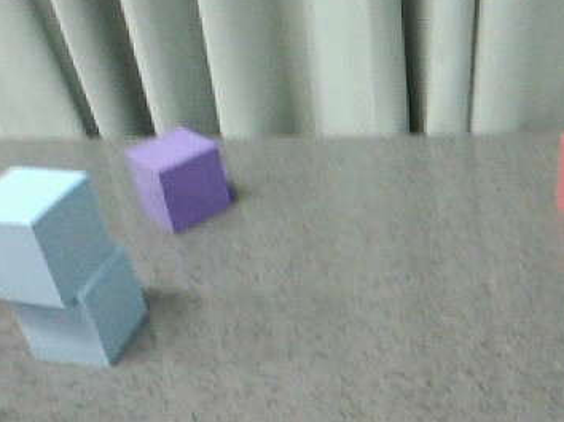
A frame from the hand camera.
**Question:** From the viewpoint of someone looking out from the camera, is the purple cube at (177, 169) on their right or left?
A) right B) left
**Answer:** B

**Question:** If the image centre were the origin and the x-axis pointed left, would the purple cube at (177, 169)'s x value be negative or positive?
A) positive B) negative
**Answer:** A

